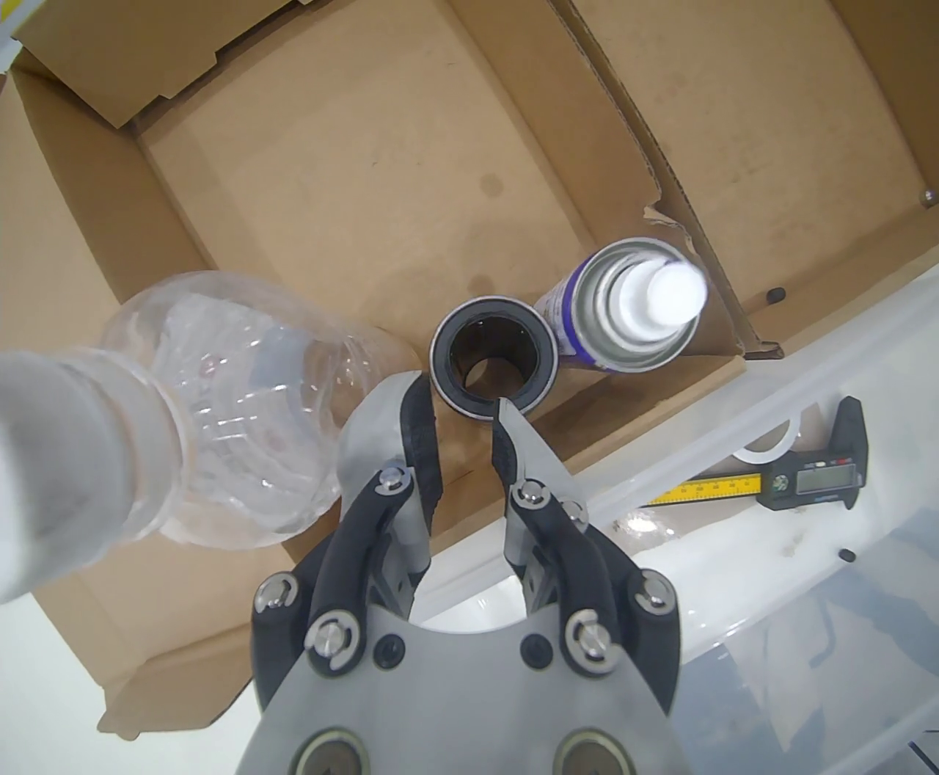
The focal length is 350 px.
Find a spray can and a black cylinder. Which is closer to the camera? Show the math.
Spray can: pixel (627, 310), depth ≈ 10.2 cm
Black cylinder: pixel (494, 348), depth ≈ 18.8 cm
Depths: 10.2 < 18.8
Answer: spray can
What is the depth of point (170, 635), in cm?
20.4
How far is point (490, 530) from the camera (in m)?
0.132
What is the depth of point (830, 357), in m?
0.114
